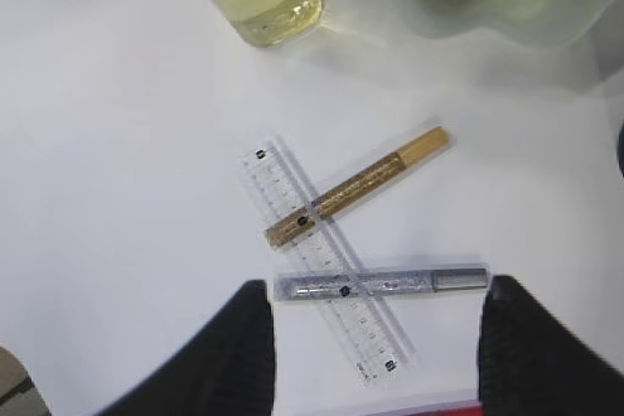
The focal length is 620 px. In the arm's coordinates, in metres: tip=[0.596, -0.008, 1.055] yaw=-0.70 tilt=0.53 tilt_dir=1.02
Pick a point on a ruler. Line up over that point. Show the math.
Ruler: pixel (333, 265)
Spot straight below the gripper: (402, 248)
Gap right in the image ≈ -0.043 m
Gap up in the image ≈ -0.010 m
Image right, in the arm's axes = (cos(yaw), sin(yaw)) = (cos(-0.70), sin(-0.70)) = (0.765, -0.644)
Image up, in the arm's axes = (-sin(yaw), cos(yaw)) = (0.644, 0.765)
Move = gap right × image right + gap up × image up = -0.043 × (0.765, -0.644) + (-0.010) × (0.644, 0.765) = (-0.039, 0.020) m
Goal = tip + move = (0.596, -0.008) + (-0.039, 0.020) = (0.557, 0.012) m
Length of the move = √((-0.039)² + 0.020²) = 0.044 m
Already lined up (within 0.02 m)? 0.044 ≥ 0.02, so no
